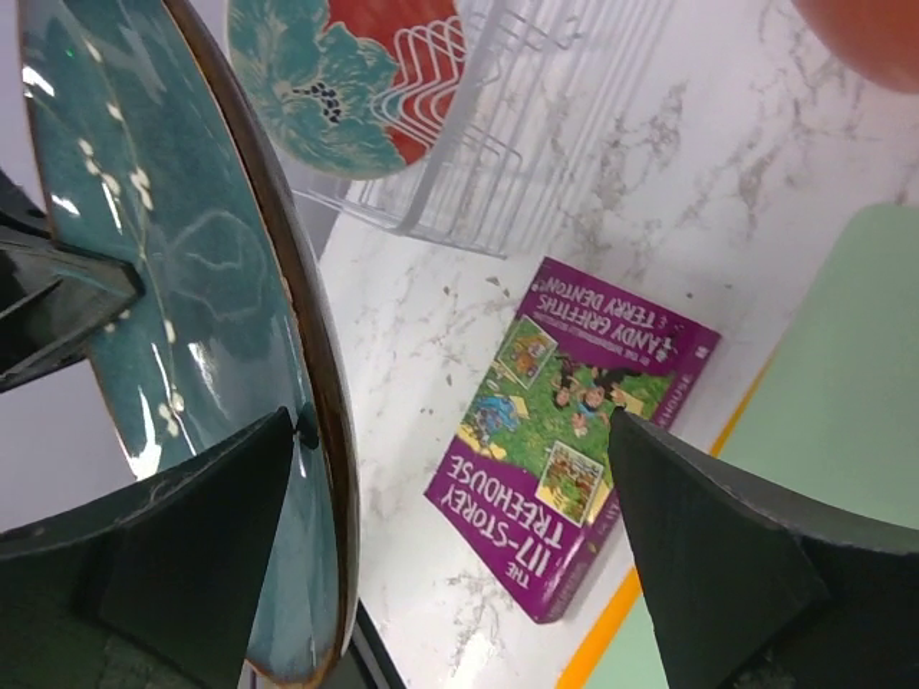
> Which is closer to the gripper's fingertips, the dish rack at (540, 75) or the green board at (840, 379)?
The green board.
> What distance is the purple book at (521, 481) from the robot's fingertips?
22.4 cm.
